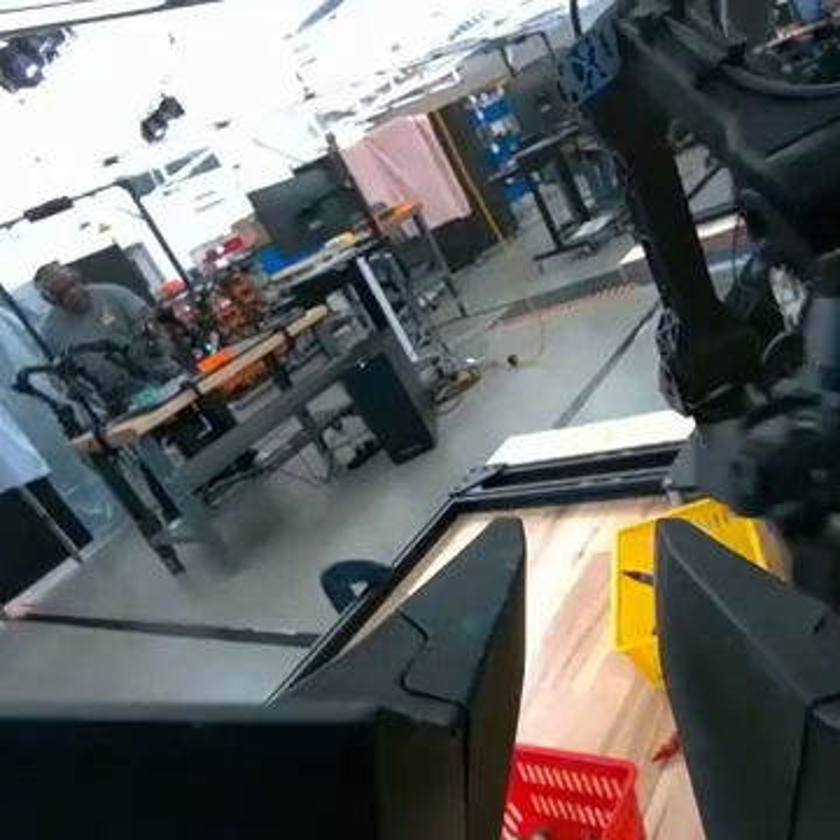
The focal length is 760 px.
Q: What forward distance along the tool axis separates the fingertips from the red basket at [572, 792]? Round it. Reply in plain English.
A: The gripper's remaining advance to be level with the red basket at [572, 792] is 25 centimeters.
